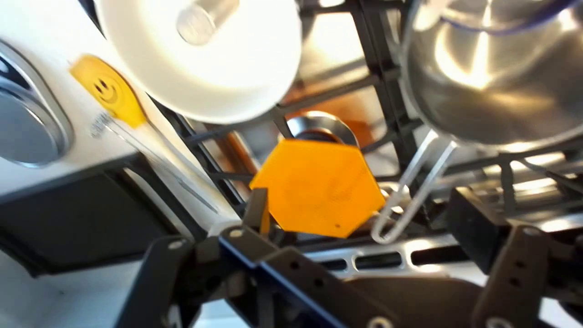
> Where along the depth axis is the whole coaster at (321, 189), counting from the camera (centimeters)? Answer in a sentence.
The distance between the lens and the whole coaster at (321, 189) is 46.5 centimeters.
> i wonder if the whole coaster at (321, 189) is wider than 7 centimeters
Yes.
